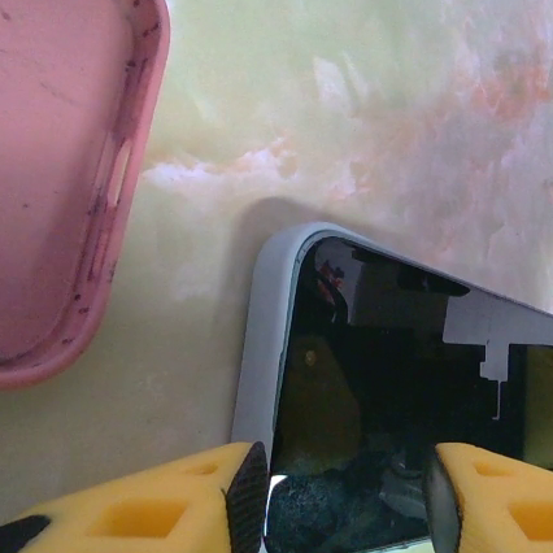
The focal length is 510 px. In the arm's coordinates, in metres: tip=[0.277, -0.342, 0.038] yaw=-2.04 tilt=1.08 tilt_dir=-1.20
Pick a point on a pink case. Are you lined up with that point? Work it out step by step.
Pink case: at (47, 56)
Where the gripper would land if lowered straight down: (298, 431)
Gap right in the picture ≈ -0.052 m
Gap up in the picture ≈ 0.060 m
Picture right, in the arm's axes = (cos(yaw), sin(yaw)) = (cos(-2.04), sin(-2.04)) = (-0.452, -0.892)
Picture up, in the arm's axes = (-sin(yaw), cos(yaw)) = (0.892, -0.452)
Move = gap right * picture right + gap up * picture up = -0.052 * (-0.452, -0.892) + 0.060 * (0.892, -0.452) = (0.077, 0.019) m
New position = tip + move = (0.277, -0.342) + (0.077, 0.019) = (0.354, -0.323) m
Distance to move = sqrt(0.077^2 + 0.019^2) = 0.079 m
Lined up (within 0.02 m)? 0.079 >= 0.02, so no
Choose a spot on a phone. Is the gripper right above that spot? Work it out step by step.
Phone: at (379, 360)
Where the gripper would land if lowered straight down: (298, 431)
Gap right in the picture ≈ 0.024 m
Gap up in the picture ≈ 0.015 m
Picture right, in the arm's axes = (cos(yaw), sin(yaw)) = (cos(-2.04), sin(-2.04)) = (-0.452, -0.892)
Picture up, in the arm's axes = (-sin(yaw), cos(yaw)) = (0.892, -0.452)
Move = gap right * picture right + gap up * picture up = 0.024 * (-0.452, -0.892) + 0.015 * (0.892, -0.452) = (0.003, -0.028) m
New position = tip + move = (0.277, -0.342) + (0.003, -0.028) = (0.280, -0.370) m
Distance to move = sqrt(0.003^2 + (-0.028)^2) = 0.028 m
Lined up (within 0.02 m)? 0.028 >= 0.02, so no
